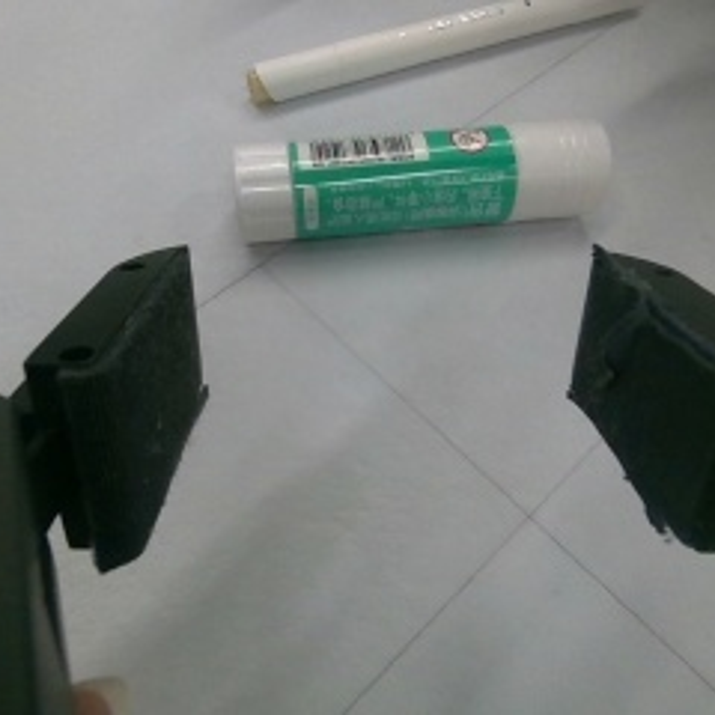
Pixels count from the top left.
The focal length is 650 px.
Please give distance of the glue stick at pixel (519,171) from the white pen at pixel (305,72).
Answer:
Roughly 3.1in in a straight line.
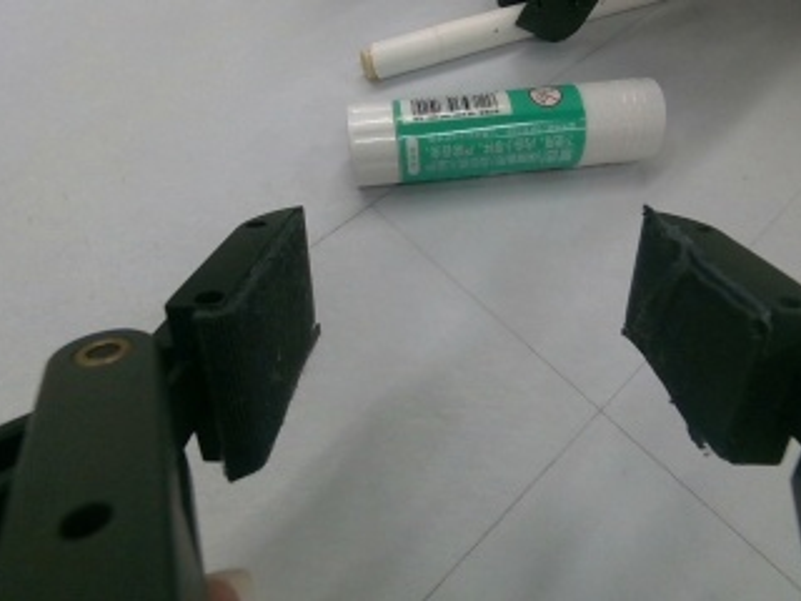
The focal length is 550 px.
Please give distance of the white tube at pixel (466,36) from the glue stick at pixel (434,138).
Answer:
Roughly 2.8in in a straight line.
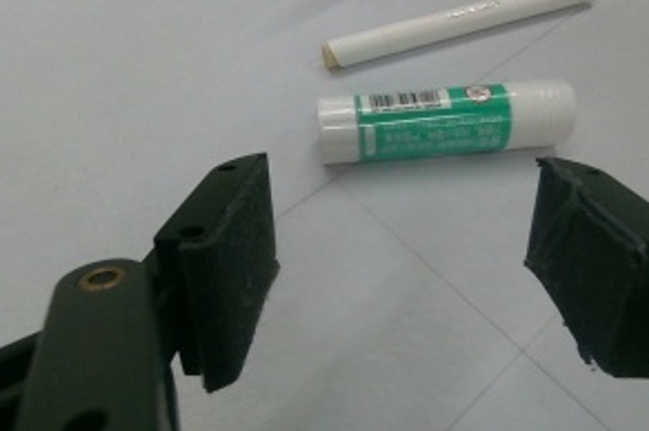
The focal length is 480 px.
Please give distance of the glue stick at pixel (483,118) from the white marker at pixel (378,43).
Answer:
Roughly 2.8in in a straight line.
